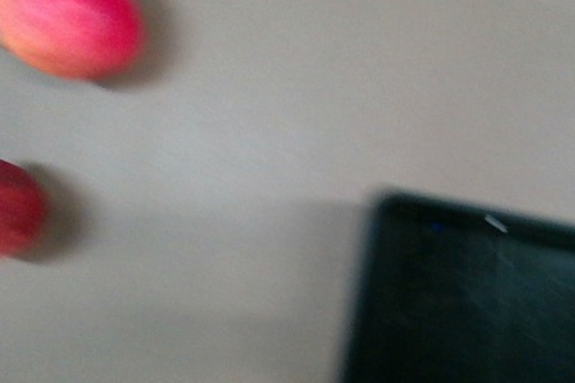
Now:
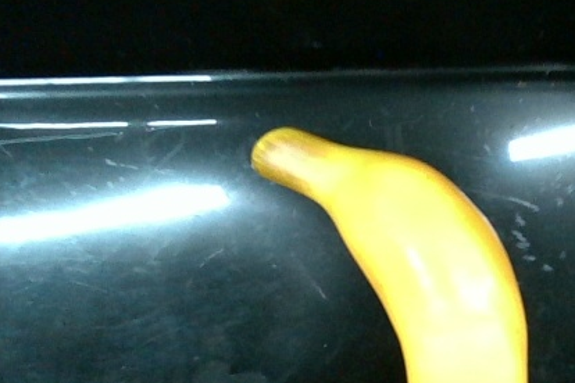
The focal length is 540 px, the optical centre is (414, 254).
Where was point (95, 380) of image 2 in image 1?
[519, 380]
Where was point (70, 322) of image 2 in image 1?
[515, 350]
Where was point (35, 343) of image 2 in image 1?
[496, 356]
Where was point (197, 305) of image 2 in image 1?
out of view
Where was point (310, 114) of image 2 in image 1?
out of view
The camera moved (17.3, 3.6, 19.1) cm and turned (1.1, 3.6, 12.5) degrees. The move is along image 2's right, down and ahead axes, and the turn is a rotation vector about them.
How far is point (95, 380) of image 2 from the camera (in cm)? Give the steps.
Match in image 1: (519, 380)
Lens distortion: small
Without the rotation = (519, 380) rotated by (-1.1, -3.6, -12.5) degrees = (510, 367)
Disparity in x = 510 - 95 = 415 px
Pixels from centre = 510 - 414 = 96 px
Depth = (focal length · move right - pixels from centre · move ahead) / disparity = (540 · 17.3 - 96 · 19.1) / 415 = (9342 - 1833.6) / 415 = 7508.4 / 415 = 18.1 cm
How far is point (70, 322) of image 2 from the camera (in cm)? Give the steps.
Match in image 1: (515, 350)
Lens distortion: small
Without the rotation = (515, 350) rotated by (-1.1, -3.6, -12.5) degrees = (500, 339)
Disparity in x = 500 - 70 = 430 px
Pixels from centre = 500 - 414 = 86 px
Depth = (focal length · move right - pixels from centre · move ahead) / disparity = (540 · 17.3 - 86 · 19.1) / 430 = (9342 - 1642.6) / 430 = 7699.4 / 430 = 17.9 cm
